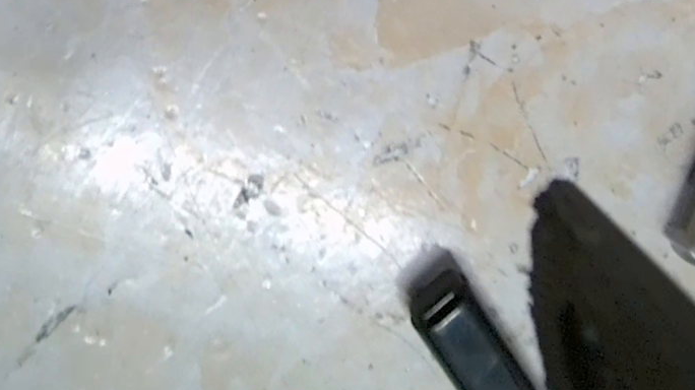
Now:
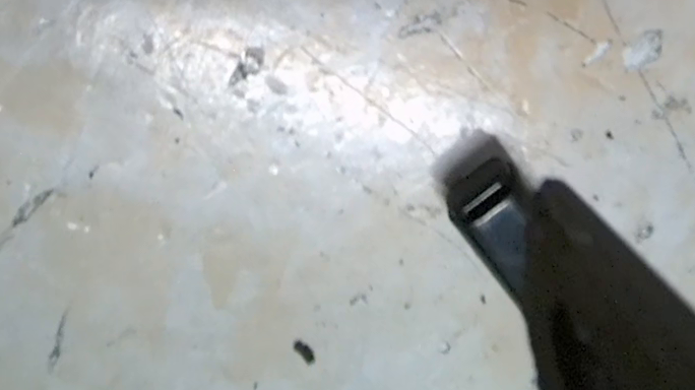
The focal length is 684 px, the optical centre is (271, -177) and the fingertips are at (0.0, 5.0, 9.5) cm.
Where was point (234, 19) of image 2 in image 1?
[240, 150]
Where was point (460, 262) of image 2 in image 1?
[420, 365]
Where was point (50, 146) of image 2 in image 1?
[75, 265]
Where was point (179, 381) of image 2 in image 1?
out of view
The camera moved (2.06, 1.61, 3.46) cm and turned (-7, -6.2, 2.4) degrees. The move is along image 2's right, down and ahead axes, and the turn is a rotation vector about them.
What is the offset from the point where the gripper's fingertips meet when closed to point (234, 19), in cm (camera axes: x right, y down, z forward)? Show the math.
Same point in image 1: (240, 150)
Lens distortion: small
With the camera's turn undone = (240, 150) rotated by (7, 6.2, -2.4) degrees = (325, 52)
Parallax in x = 325 - 234 = 91 px
Pixels from centre = 325 - 271 = 54 px
Depth = (focal length * move right - pixels from centre * move ahead) / parallax = (684 * 2.06 - 54 * 3.46) / 91 = (1409.04 - 186.84) / 91 = 1222.2 / 91 = 13.4 cm
Right of the camera ≈ -0.7 cm
Down from the camera ≈ 3.6 cm
Offset = (right, down, depth) - fingertips = (-0.7, 3.6, 13.4) - (0.0, 5.0, 9.5) = (-0.7, -1.4, 3.9) cm
Would closing now pinch that exact spot? no
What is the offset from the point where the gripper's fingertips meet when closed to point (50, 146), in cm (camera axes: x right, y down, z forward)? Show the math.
Same point in image 1: (75, 265)
Lens distortion: small
With the camera's turn undone = (75, 265) rotated by (7, 6.2, -2.4) degrees = (178, 152)
Parallax in x = 178 - 50 = 128 px
Pixels from centre = 178 - 271 = -93 px
Depth = (focal length * move right - pixels from centre * move ahead) / parallax = (684 * 2.06 - (-93) * 3.46) / 128 = (1409.04 - (-321.78)) / 128 = 1730.82 / 128 = 13.5 cm
Right of the camera ≈ -4.4 cm
Down from the camera ≈ 6.0 cm
Offset = (right, down, depth) - fingertips = (-4.4, 6.0, 13.5) - (0.0, 5.0, 9.5) = (-4.4, 1.0, 4.0) cm
Would closing now pinch that exact spot? no
